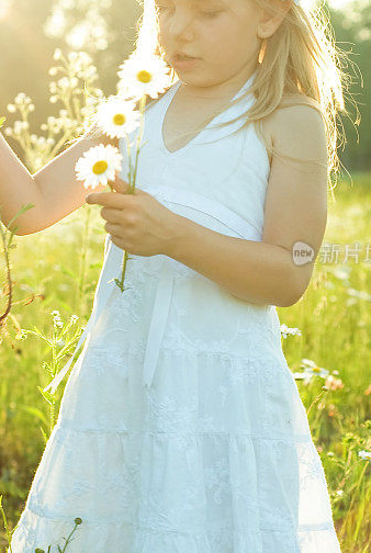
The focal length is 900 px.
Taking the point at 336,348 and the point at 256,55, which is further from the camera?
the point at 336,348

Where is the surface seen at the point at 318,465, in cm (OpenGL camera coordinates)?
(25, -35, -169)

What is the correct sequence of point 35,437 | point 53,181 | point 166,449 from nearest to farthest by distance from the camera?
point 166,449, point 53,181, point 35,437

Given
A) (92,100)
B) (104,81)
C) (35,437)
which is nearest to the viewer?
(92,100)

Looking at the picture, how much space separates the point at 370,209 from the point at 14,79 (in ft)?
74.7

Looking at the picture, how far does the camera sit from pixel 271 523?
1.59 m

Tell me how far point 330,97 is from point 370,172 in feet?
92.9

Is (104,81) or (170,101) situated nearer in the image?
(170,101)

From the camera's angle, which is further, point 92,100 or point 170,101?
point 92,100

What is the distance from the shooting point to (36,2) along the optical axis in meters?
35.0

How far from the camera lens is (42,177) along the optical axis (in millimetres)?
1838

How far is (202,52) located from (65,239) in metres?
4.85

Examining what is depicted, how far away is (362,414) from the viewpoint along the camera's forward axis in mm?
3254

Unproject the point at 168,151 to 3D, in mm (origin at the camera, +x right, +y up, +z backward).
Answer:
(-33, 239, -1723)

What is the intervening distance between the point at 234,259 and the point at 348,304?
9.56 feet

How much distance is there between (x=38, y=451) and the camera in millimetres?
3136

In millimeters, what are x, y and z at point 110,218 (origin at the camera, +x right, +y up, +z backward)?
(-121, 93, -1449)

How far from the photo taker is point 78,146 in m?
1.85

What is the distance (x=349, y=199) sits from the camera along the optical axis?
46.5 ft

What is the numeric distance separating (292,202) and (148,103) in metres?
0.47

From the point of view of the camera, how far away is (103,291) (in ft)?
5.72

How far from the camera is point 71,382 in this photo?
1708 mm

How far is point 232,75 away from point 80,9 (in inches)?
1443
